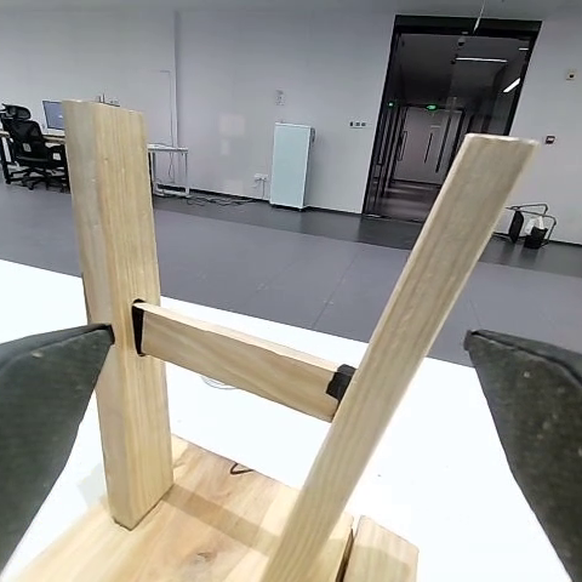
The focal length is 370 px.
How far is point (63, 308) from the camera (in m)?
0.475
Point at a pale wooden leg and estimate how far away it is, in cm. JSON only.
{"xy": [104, 136], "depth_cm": 16.2}
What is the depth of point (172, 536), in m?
0.197
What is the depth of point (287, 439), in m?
0.304
